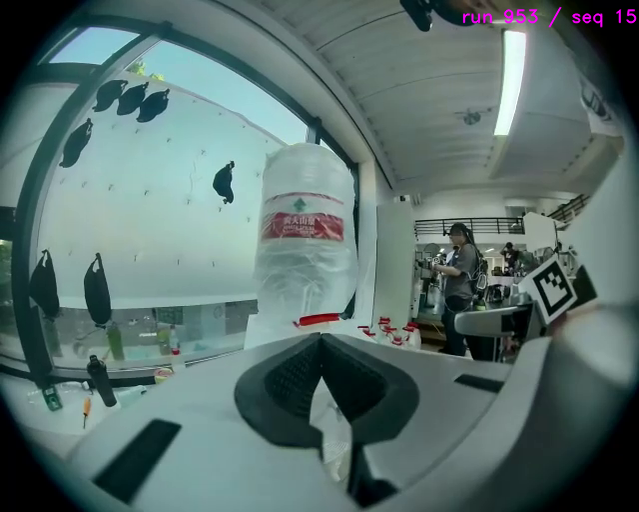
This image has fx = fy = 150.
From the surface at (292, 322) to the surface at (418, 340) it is fifty-nine inches.
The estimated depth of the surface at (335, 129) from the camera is fifty-seven inches.
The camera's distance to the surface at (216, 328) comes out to thirty inches.
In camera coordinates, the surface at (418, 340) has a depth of forty-seven inches.
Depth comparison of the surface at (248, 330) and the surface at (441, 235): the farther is the surface at (441, 235).
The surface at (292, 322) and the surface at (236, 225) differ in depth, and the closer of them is the surface at (292, 322).
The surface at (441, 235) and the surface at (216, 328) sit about two hundred ninety-four inches from each other.
